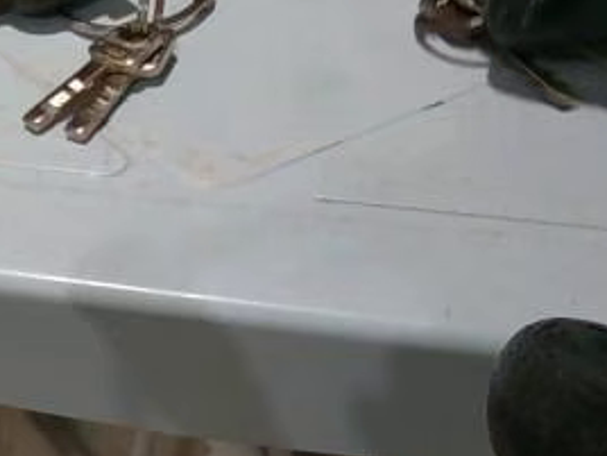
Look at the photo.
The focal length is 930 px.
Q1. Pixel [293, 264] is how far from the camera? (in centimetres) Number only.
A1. 18.6

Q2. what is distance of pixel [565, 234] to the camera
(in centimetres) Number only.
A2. 19.7

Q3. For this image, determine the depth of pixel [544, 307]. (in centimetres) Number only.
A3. 18.2

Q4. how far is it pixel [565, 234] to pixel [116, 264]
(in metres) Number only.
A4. 0.092

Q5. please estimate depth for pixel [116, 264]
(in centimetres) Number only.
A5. 18.2

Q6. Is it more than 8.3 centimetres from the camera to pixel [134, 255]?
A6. Yes.

